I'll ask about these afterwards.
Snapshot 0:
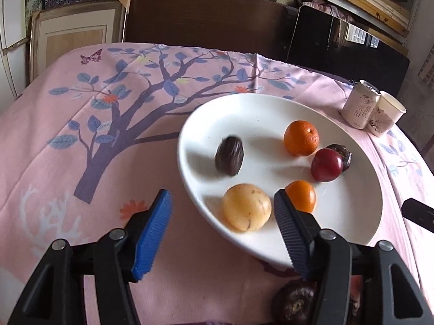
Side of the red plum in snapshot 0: right.
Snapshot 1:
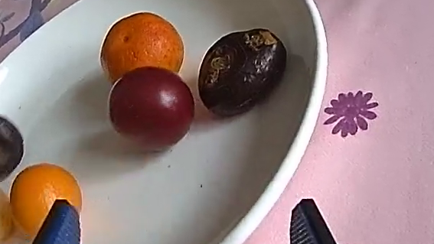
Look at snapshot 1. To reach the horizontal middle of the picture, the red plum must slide right.
